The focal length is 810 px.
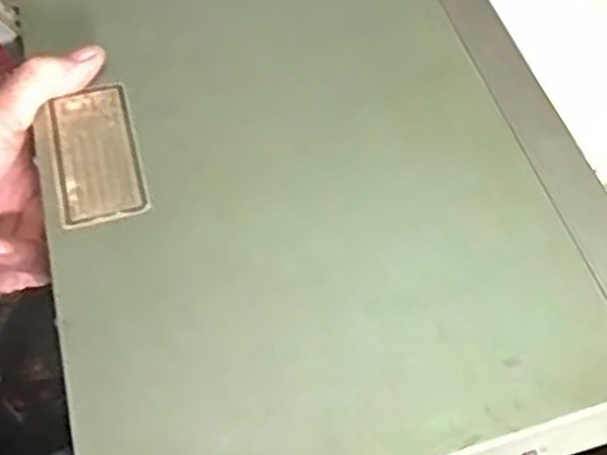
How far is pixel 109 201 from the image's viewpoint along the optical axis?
1.340ft

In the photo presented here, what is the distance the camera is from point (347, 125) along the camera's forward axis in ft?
1.426

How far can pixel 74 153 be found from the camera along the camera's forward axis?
42.8 centimetres

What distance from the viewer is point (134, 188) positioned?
410 mm

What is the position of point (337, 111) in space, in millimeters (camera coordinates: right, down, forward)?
(20, -63, 440)

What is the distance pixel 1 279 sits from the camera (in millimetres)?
462

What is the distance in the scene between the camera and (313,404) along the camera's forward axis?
0.344 m

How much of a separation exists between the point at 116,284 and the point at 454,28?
0.783 feet

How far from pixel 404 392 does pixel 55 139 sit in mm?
222

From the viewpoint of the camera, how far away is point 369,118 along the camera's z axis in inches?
17.18

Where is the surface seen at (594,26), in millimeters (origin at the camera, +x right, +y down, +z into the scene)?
(203, -140, 543)

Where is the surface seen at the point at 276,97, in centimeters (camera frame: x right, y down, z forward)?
(-1.3, -7.1, 44.8)

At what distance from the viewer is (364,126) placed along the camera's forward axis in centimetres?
43.4

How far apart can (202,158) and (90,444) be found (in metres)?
0.153

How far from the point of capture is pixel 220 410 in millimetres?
346

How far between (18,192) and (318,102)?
175 mm
